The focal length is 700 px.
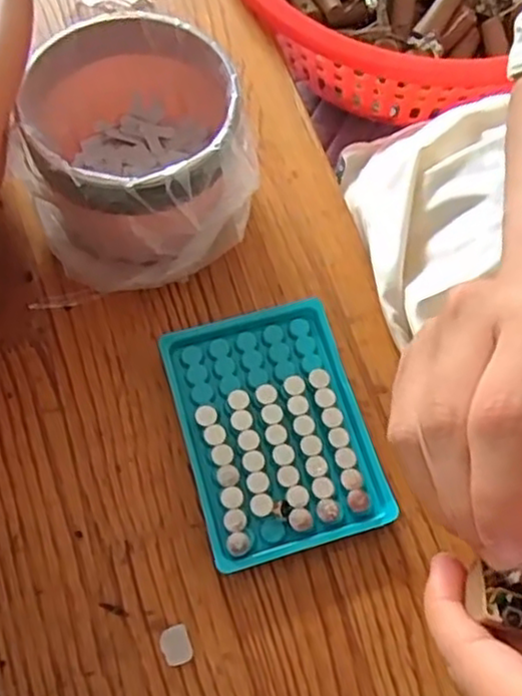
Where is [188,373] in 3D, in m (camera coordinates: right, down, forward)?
(-0.039, 0.015, 0.384)

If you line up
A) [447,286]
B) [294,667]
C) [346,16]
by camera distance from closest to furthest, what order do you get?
[294,667] → [447,286] → [346,16]

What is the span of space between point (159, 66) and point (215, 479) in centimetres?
24.3

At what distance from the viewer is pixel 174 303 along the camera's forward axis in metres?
0.408

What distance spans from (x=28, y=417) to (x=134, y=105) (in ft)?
0.663

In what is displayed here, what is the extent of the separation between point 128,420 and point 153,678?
12.9 centimetres

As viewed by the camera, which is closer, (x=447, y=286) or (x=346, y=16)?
(x=447, y=286)

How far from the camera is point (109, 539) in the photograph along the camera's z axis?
35.6 centimetres

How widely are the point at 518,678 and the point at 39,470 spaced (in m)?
0.274

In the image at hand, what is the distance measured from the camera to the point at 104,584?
0.346m

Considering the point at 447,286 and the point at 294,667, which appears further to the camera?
the point at 447,286

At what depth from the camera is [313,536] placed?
346 mm

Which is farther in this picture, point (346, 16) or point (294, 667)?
point (346, 16)

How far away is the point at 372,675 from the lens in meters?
0.330

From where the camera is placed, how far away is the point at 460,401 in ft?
0.597

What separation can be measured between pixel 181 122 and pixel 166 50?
0.152ft

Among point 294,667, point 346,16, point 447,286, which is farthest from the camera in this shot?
point 346,16

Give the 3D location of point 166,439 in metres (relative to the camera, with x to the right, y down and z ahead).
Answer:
(-0.051, 0.050, 0.378)

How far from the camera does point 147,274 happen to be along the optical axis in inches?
15.52

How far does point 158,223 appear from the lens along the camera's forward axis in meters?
0.368

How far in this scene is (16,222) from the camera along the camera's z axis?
0.424 metres

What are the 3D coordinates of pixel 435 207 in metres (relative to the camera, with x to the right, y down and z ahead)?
(0.105, -0.084, 0.417)

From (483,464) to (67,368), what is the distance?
277 mm
